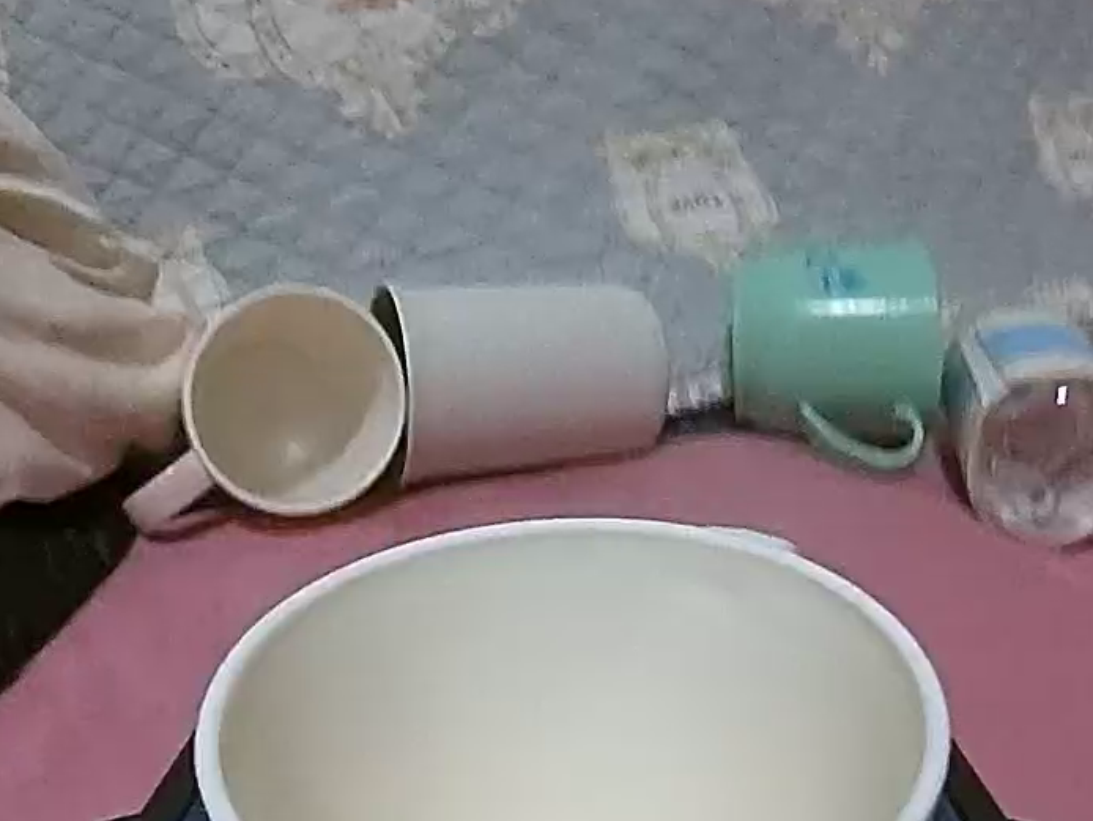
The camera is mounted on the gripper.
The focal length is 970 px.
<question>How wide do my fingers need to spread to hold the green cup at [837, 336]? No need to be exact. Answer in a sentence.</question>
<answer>Edge to edge, the green cup at [837, 336] spans 9 cm.</answer>
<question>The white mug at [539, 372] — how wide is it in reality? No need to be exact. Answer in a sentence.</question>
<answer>The white mug at [539, 372] is approximately 7 cm in width.</answer>
